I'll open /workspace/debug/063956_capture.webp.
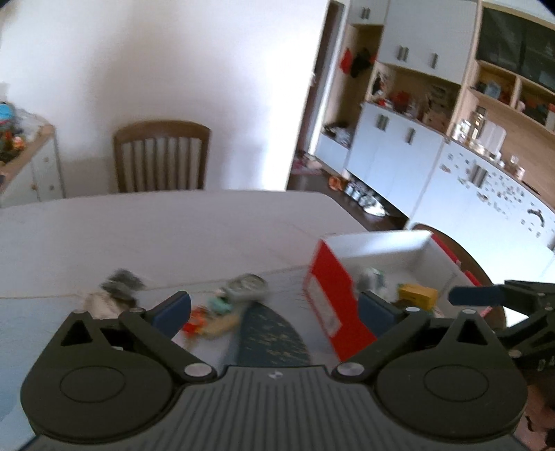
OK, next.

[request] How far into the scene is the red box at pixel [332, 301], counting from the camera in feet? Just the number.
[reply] 1.1
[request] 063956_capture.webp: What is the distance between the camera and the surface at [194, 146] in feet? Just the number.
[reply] 3.5
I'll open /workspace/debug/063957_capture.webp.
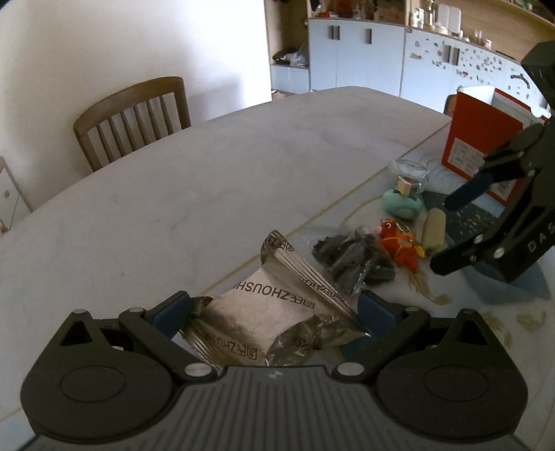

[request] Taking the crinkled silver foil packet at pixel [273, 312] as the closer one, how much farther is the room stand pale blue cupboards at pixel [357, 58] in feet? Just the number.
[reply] 5.2
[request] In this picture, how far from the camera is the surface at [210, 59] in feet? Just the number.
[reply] 2.8
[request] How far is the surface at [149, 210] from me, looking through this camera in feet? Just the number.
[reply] 0.8
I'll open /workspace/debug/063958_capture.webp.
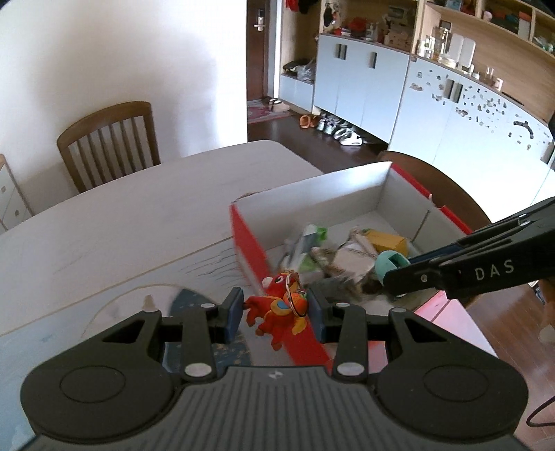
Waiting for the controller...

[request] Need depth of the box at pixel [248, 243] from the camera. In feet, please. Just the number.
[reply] 0.9
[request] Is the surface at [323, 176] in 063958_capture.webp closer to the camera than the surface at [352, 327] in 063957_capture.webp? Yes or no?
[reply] no
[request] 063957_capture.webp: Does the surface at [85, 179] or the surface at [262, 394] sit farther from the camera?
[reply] surface at [85, 179]
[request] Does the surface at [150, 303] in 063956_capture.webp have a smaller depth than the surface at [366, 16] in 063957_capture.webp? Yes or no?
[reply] yes
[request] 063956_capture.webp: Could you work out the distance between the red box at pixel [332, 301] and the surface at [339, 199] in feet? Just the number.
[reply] 7.1
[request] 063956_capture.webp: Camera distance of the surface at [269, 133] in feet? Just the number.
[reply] 4.0
